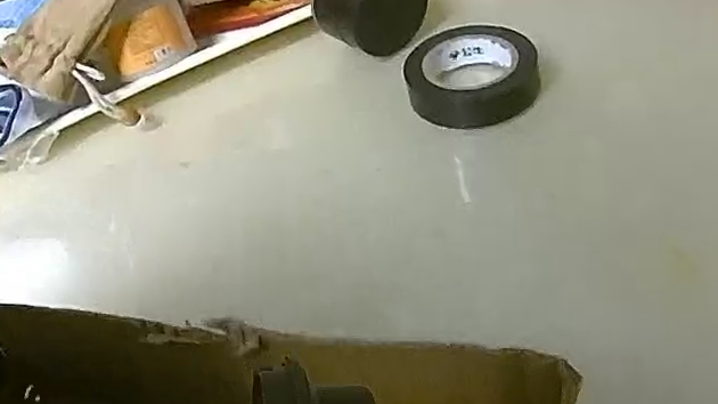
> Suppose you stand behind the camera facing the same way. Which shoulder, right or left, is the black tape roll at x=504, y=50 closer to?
right
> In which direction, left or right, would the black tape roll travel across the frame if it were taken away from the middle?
right
